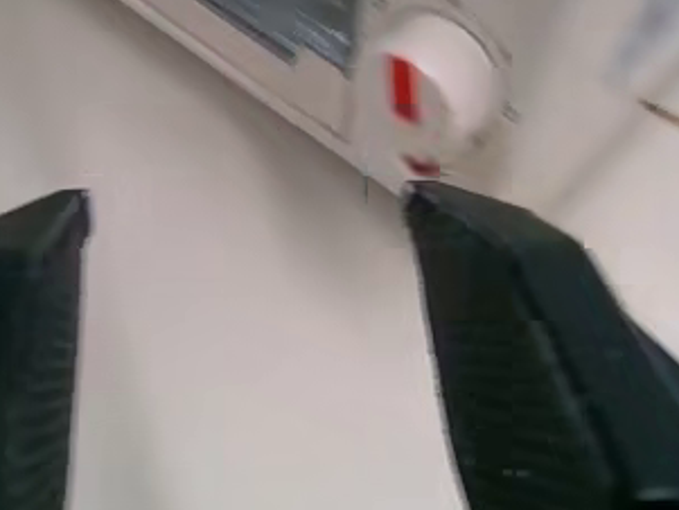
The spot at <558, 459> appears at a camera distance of 6.8 cm.
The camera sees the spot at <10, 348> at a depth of 6.5 cm.
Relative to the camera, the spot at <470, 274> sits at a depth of 8.3 cm.
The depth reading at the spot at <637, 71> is 27.6 cm.
